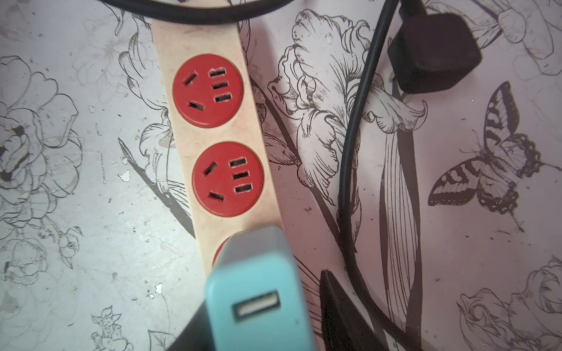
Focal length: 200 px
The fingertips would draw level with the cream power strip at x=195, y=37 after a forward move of 62 mm.
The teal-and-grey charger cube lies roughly 44 mm from the fingertips.
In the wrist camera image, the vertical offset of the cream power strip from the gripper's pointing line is 101 mm up.
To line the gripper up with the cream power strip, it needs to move 44 mm left.
